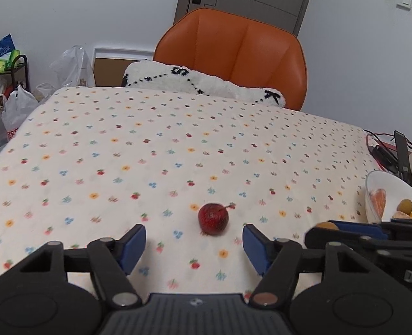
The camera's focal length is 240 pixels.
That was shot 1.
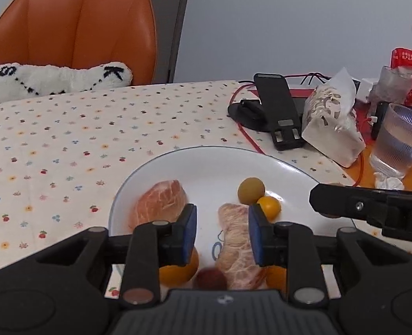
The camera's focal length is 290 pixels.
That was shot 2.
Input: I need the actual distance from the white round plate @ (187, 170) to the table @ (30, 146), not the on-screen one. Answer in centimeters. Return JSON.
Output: {"result_cm": 19.4}
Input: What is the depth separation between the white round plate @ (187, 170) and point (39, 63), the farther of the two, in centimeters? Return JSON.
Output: {"result_cm": 36.5}
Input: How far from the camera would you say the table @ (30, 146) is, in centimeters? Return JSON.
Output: {"result_cm": 30.2}
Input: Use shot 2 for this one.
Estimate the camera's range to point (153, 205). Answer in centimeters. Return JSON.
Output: {"result_cm": 22.2}
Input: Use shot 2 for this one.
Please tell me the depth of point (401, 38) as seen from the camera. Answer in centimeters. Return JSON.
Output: {"result_cm": 64.0}
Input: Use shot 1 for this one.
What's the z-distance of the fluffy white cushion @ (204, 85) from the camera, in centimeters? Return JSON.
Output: {"result_cm": 65.0}
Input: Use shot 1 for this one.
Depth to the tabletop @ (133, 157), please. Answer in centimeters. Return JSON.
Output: {"result_cm": 24.4}
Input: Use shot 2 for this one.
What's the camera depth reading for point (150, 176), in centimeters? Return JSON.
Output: {"result_cm": 25.3}
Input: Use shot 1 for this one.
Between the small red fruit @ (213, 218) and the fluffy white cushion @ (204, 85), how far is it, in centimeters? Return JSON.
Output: {"result_cm": 53.9}
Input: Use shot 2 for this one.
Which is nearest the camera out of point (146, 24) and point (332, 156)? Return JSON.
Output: {"result": "point (332, 156)"}
